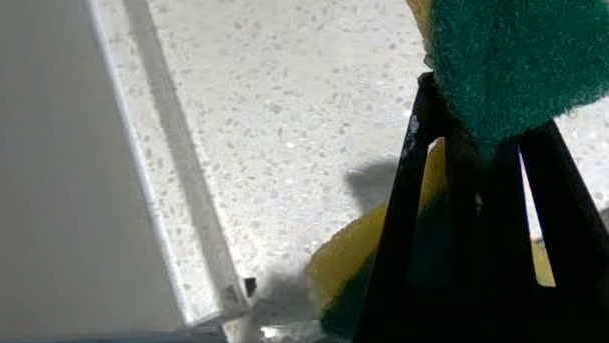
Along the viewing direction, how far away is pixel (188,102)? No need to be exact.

35 cm

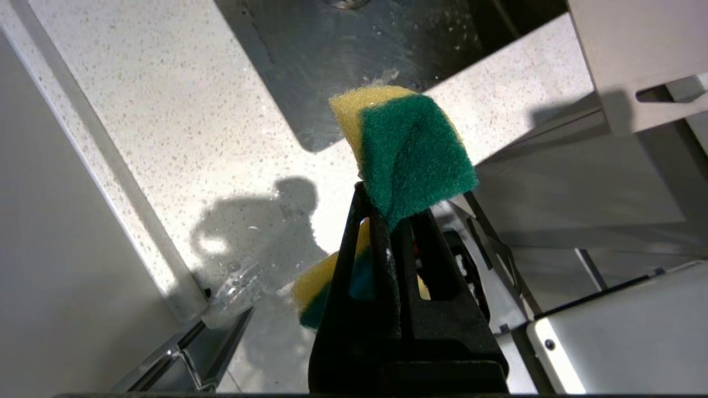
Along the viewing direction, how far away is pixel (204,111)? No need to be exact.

36 cm

